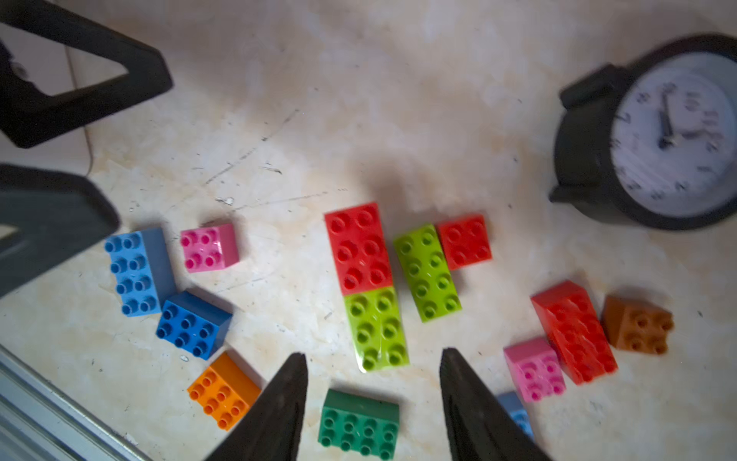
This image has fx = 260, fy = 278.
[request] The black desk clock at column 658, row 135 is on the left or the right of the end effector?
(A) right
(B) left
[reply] A
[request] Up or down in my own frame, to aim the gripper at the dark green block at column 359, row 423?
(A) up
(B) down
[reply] B
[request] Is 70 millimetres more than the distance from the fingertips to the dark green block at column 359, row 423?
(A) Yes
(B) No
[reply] B
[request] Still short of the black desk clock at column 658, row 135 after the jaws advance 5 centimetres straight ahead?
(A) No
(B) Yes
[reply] B
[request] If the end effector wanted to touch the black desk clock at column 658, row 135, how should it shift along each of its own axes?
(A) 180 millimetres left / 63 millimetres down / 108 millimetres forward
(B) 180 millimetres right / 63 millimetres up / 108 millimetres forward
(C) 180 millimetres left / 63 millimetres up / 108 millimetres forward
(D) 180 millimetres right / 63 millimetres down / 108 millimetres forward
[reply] B
